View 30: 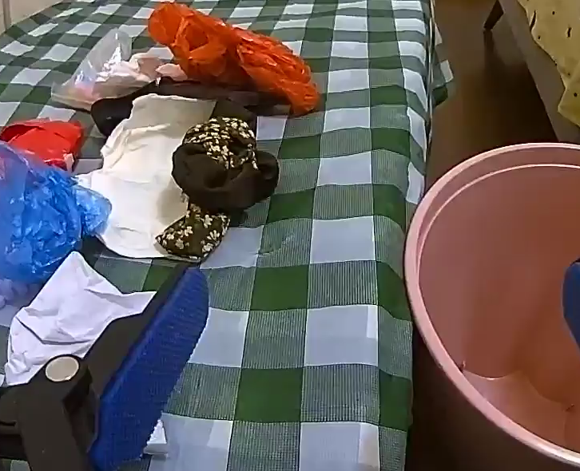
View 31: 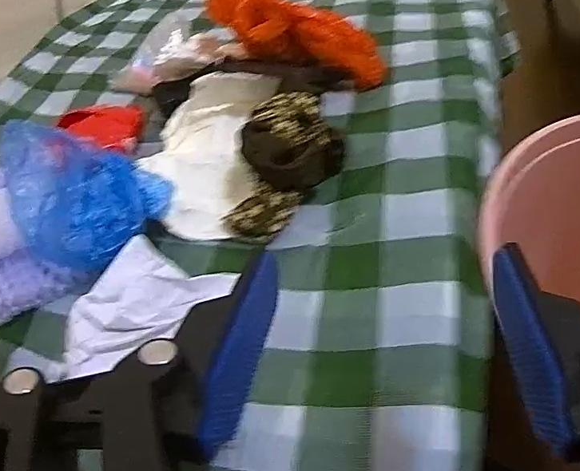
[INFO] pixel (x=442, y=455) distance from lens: 0.16 m.
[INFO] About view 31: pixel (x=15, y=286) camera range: 0.24 m.
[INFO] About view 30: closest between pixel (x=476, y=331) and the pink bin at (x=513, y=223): The pink bin at (x=513, y=223).
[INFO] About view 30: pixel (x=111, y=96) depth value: 0.34 m.
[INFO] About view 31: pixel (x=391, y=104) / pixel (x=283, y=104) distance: 0.08 m.
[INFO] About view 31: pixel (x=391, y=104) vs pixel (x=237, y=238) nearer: Pixel (x=237, y=238).
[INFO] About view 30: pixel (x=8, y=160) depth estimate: 0.24 m.
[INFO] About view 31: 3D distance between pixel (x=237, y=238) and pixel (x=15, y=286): 0.13 m.
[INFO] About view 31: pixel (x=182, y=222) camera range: 0.27 m.
